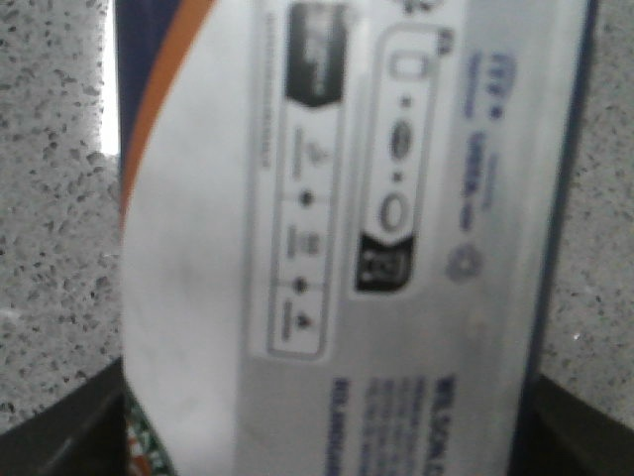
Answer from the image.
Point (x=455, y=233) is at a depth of 6 centimeters.
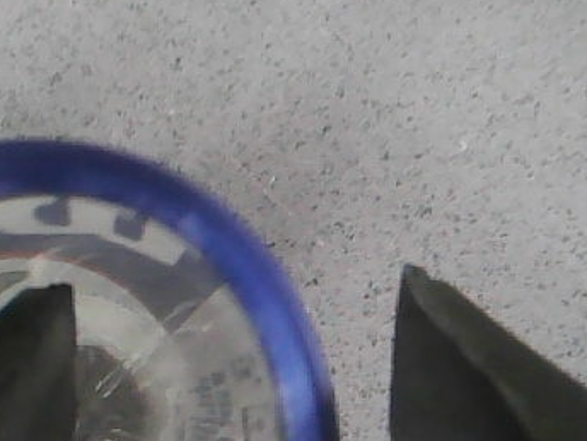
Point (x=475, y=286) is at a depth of 35 centimeters.
